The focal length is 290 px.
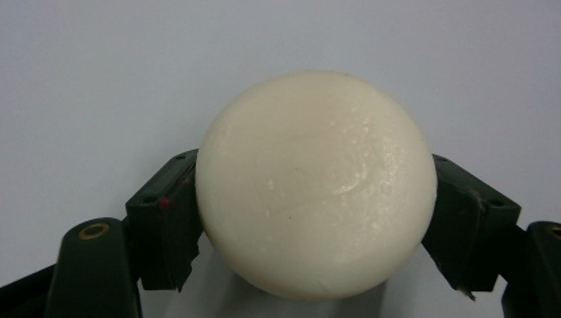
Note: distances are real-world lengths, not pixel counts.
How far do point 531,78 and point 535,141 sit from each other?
0.04 m

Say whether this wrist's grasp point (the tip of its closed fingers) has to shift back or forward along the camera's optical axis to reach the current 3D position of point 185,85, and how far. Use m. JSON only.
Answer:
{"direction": "forward", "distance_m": 0.031}

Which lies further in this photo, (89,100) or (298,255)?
(89,100)

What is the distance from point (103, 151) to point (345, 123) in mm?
114

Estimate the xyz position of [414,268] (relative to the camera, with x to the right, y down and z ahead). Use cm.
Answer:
(5.1, 4.2, 11.0)

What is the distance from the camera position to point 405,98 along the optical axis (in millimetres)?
140

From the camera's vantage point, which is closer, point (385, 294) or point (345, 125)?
point (345, 125)

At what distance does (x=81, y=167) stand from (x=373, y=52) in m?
0.15

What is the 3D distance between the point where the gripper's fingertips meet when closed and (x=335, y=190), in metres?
0.05

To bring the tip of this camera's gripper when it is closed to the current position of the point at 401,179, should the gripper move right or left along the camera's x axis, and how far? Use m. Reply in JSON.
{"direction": "right", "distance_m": 0.019}

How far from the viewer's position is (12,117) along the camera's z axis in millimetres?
138

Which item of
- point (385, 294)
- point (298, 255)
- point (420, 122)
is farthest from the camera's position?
point (420, 122)

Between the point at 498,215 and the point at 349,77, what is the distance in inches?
1.95

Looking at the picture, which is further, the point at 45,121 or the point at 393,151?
the point at 45,121

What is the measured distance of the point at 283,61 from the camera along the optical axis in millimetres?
150

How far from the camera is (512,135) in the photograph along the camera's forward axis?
0.13m

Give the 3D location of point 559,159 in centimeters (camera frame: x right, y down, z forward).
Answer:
(12.3, 0.0, 12.6)

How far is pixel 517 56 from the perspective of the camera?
0.490 ft

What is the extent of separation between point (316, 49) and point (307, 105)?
9.0 cm

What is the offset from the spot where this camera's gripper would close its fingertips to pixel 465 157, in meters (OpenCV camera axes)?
(0.073, -0.008, 0.014)

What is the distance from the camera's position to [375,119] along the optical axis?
0.07m

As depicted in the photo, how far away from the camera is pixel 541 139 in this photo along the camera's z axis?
13.0cm

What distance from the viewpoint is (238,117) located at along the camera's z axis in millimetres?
77

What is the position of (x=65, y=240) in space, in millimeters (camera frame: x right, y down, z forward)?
(-47, 18, 62)

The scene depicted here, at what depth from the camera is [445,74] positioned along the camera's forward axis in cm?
14.5

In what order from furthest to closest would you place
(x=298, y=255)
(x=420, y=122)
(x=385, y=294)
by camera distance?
(x=420, y=122), (x=385, y=294), (x=298, y=255)

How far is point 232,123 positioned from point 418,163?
0.159 ft
